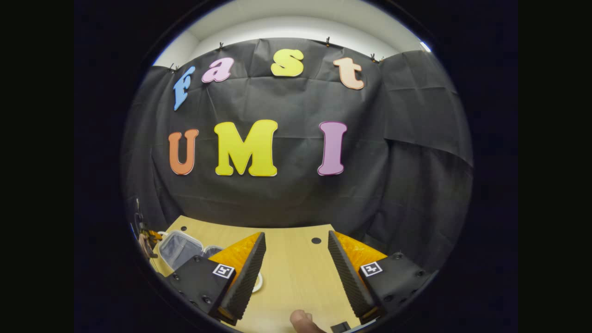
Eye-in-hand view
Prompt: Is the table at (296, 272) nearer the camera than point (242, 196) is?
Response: Yes

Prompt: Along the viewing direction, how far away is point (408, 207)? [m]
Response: Approximately 0.691 m

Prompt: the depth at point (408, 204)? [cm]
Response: Approximately 69.4 cm

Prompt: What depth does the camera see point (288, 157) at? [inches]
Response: Approximately 28.3 in

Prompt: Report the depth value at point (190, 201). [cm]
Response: Approximately 70.7 cm

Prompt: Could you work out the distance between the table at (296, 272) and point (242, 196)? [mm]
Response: Approximately 510 mm

